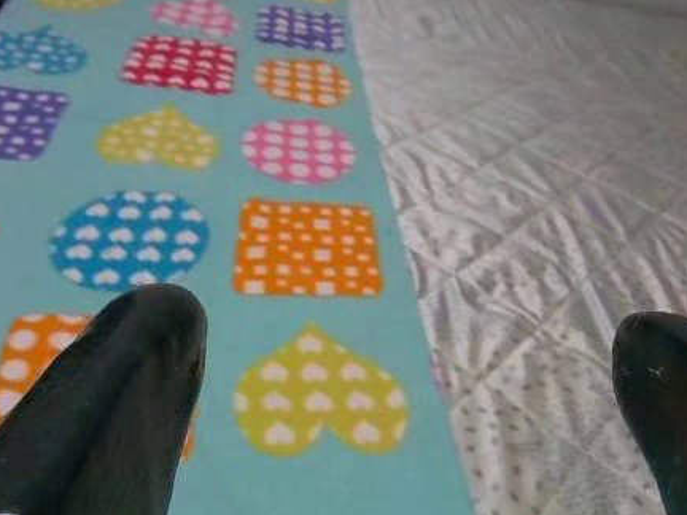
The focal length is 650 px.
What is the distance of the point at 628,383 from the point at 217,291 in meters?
0.478

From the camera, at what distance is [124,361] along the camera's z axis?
75 mm

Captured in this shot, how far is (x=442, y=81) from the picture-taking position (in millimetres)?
938

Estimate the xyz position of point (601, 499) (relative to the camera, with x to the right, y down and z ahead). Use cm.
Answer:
(18.4, 17.3, 44.2)

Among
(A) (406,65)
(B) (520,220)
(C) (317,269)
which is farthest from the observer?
(A) (406,65)

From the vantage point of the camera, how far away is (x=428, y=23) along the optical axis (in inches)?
43.47

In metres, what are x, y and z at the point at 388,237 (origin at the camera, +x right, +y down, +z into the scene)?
(0.046, -0.019, 0.641)

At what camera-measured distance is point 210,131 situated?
73.8cm

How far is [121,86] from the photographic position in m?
0.777

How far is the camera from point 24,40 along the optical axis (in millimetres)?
811

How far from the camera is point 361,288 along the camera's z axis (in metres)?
0.577

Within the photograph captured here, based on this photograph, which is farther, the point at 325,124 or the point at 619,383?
the point at 325,124

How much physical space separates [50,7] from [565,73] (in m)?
0.758

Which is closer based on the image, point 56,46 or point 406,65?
point 56,46

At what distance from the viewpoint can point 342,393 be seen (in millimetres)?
481

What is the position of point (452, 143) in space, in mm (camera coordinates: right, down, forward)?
(137, -140, 804)

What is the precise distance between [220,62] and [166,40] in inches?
3.32

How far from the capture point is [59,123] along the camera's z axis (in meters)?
0.702

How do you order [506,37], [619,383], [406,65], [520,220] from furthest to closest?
[506,37]
[406,65]
[520,220]
[619,383]

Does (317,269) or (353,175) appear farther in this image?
(353,175)

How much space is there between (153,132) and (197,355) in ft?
2.167

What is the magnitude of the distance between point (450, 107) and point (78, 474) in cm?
86.6

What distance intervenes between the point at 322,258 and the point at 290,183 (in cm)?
12.0
